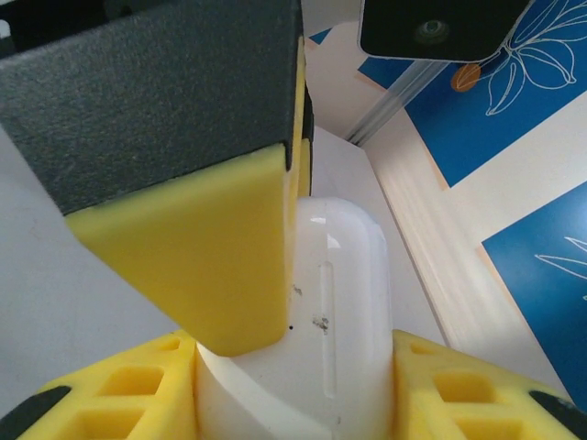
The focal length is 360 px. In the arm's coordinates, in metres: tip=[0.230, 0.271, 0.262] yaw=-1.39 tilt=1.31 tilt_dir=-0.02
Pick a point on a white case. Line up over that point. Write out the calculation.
White case: pixel (318, 384)
Going straight down, the gripper lands at: (296, 349)
Gap right in the image ≈ -0.008 m (measured parallel to the ground, though from here the point appears right of the landing spot)
Gap up in the image ≈ -0.016 m
Image right, in the arm's axes = (cos(yaw), sin(yaw)) = (cos(-1.39), sin(-1.39)) = (0.180, -0.984)
Image up, in the arm's axes = (-sin(yaw), cos(yaw)) = (0.984, 0.180)
Move = gap right × image right + gap up × image up = -0.008 × (0.180, -0.984) + (-0.016) × (0.984, 0.180) = (-0.017, 0.005) m
Target = tip + move = (0.230, 0.271) + (-0.017, 0.005) = (0.213, 0.276) m
Length of the move = √((-0.017)² + 0.005²) = 0.018 m
Already lined up (within 0.02 m)? 0.018 < 0.02, so yes
